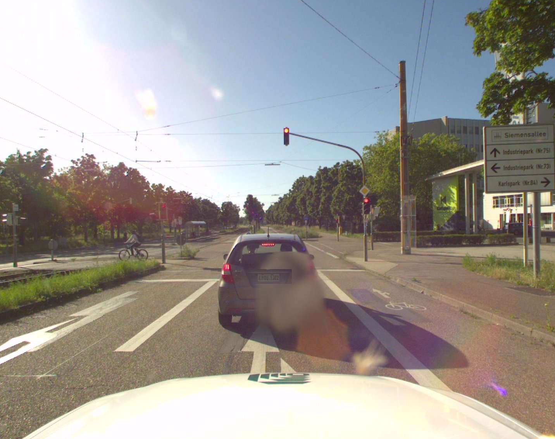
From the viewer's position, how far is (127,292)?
980 cm

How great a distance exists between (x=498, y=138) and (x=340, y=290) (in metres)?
5.85

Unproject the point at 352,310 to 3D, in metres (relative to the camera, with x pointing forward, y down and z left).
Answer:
(7.39, 1.77, -1.47)

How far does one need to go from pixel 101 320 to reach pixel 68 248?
157 ft

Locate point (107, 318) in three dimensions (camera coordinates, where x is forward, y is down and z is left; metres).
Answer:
(6.78, 1.78, 3.09)

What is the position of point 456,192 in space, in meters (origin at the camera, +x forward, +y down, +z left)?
(48.37, -3.30, -22.91)

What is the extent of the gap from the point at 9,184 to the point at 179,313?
45747mm

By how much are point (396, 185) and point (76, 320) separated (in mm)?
52585

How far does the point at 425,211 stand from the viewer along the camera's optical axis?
5898 centimetres

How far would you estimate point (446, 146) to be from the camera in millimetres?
57272

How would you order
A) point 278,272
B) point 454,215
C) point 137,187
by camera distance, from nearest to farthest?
point 278,272
point 454,215
point 137,187

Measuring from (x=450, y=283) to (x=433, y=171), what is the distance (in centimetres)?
4954

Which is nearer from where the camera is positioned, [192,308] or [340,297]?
[192,308]

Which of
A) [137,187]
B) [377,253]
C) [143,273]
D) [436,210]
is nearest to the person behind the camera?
[143,273]

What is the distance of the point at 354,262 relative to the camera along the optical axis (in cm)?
1860

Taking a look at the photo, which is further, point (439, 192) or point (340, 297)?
point (439, 192)

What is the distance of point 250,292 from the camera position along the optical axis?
5774mm

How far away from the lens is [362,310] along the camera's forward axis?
7326mm

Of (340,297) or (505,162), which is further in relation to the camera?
(505,162)

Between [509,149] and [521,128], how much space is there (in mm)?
622

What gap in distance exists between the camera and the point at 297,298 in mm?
5750

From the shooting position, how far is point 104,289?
34.1ft

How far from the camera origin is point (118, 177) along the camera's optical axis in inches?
2737
